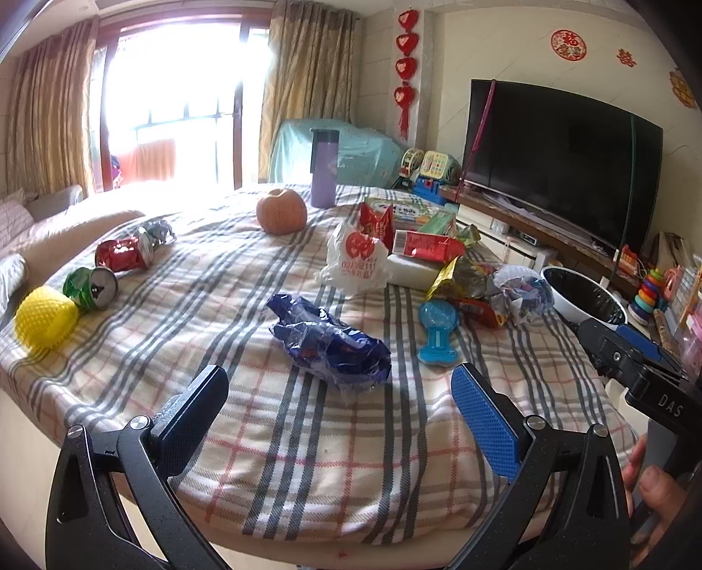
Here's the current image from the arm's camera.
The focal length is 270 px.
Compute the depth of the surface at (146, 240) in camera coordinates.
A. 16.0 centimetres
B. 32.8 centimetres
B
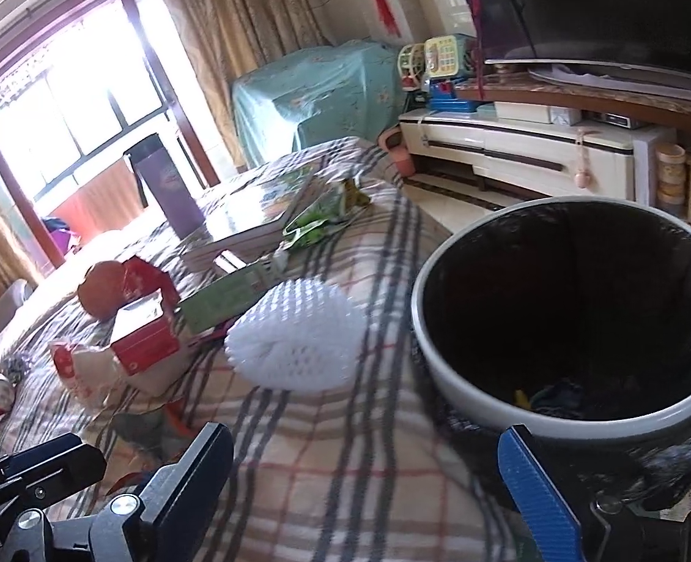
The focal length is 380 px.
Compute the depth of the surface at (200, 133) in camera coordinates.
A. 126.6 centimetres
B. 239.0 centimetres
B
